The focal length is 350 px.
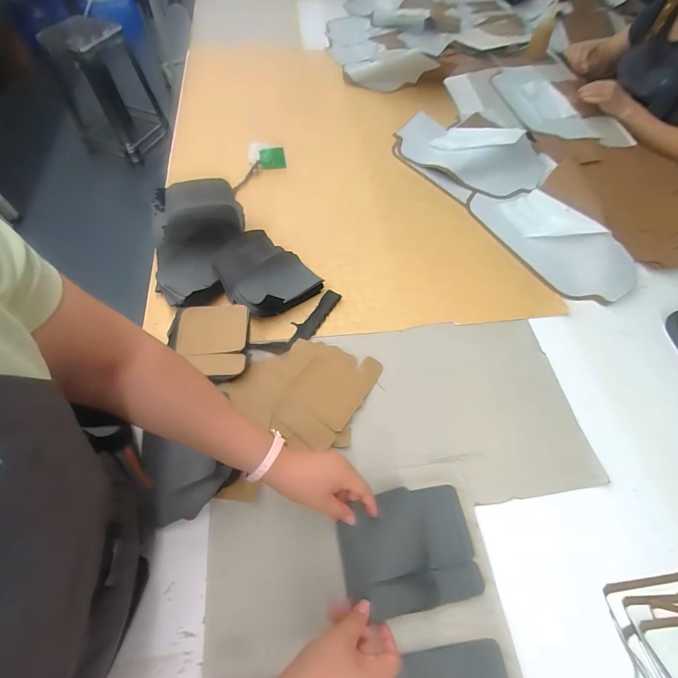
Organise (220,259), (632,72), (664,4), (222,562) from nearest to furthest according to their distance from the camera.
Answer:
(222,562) < (220,259) < (664,4) < (632,72)

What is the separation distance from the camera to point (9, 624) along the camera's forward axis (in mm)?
175

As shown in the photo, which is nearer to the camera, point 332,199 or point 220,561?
point 220,561

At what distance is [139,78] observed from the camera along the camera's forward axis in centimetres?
197.5

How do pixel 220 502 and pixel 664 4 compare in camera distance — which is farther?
pixel 664 4

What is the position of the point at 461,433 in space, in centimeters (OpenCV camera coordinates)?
(19.4, 15.1, 55.5)

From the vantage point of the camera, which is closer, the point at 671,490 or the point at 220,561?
the point at 220,561

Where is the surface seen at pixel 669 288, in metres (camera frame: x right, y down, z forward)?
(0.672, -0.103, 0.708)

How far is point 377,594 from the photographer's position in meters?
0.410

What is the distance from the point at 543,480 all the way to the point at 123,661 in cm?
58.2

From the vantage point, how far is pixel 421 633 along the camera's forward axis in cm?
42.8

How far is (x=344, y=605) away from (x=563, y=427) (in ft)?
1.409

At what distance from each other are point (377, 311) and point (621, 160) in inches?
31.30

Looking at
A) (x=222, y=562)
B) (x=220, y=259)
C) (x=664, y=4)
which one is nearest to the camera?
(x=222, y=562)

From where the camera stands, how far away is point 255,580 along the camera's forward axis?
0.434 meters

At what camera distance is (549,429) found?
568mm

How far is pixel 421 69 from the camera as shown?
99.9 centimetres

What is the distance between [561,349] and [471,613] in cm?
44.7

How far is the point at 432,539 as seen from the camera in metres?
0.472

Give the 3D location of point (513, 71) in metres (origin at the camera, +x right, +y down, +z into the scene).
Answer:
(0.588, -0.901, 1.175)

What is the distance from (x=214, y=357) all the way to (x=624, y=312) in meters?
0.767

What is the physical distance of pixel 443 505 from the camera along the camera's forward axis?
1.621ft

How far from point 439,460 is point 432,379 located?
0.442ft
